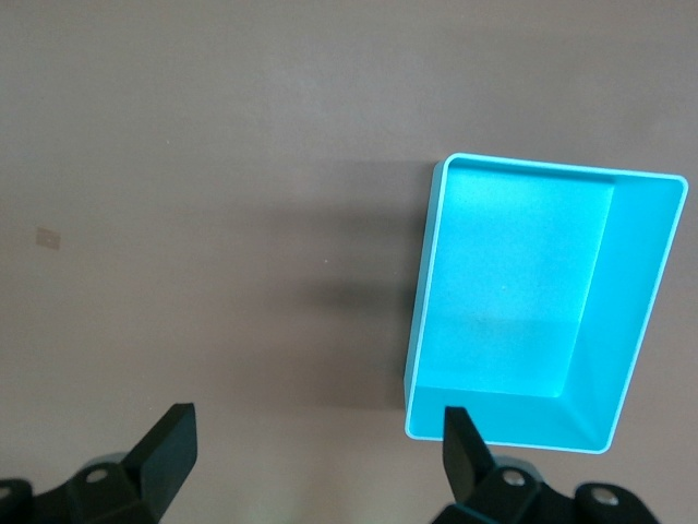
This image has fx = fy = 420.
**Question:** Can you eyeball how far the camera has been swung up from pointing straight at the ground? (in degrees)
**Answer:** 15

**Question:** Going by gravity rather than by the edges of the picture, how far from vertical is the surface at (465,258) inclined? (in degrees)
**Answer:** 90

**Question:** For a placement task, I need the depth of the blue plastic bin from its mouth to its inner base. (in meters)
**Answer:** 0.098

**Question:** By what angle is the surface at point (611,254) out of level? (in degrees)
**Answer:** 89

